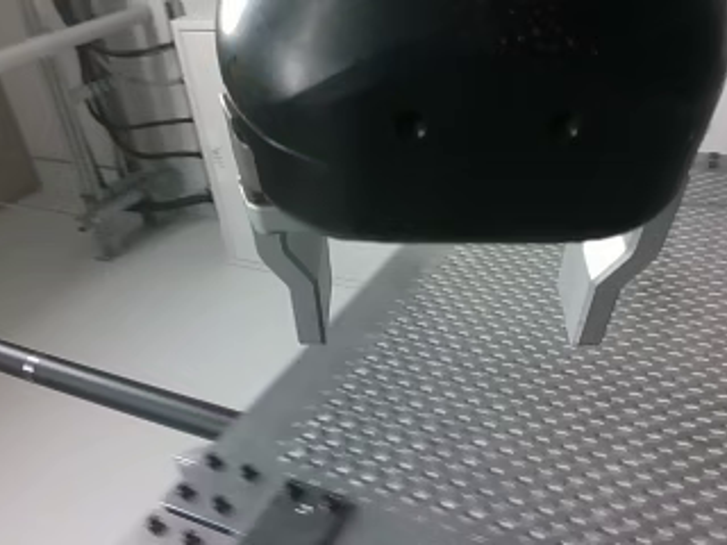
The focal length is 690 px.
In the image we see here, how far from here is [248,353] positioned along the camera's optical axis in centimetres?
174.9

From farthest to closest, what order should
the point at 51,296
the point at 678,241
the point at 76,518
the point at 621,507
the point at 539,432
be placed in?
the point at 51,296
the point at 76,518
the point at 678,241
the point at 539,432
the point at 621,507

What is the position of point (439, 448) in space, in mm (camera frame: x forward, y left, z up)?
(489, -54, -126)

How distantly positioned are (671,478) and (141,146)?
212.1 centimetres

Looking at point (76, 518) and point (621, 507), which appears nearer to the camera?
point (621, 507)

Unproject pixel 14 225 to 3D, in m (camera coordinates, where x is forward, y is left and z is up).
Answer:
(2.530, 1.233, 0.163)

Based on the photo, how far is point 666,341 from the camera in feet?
1.850

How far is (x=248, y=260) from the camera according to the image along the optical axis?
2077mm

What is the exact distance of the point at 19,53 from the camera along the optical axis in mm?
1815

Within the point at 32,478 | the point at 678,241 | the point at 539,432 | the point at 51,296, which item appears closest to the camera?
the point at 539,432

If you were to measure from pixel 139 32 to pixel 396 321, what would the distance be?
1.772 m

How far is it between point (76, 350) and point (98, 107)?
76.5 cm

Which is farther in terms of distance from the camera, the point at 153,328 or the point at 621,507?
the point at 153,328

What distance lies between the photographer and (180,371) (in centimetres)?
171.6

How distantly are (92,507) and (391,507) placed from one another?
1138mm

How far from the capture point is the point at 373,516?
444 mm

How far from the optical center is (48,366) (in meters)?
0.668

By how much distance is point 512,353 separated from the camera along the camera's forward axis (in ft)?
1.874

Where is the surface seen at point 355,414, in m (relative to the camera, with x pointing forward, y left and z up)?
(0.528, 0.006, -0.109)

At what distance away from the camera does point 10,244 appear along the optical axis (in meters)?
2.414

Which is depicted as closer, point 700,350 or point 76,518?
point 700,350

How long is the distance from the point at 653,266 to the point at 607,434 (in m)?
0.243

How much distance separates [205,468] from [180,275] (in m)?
1.684
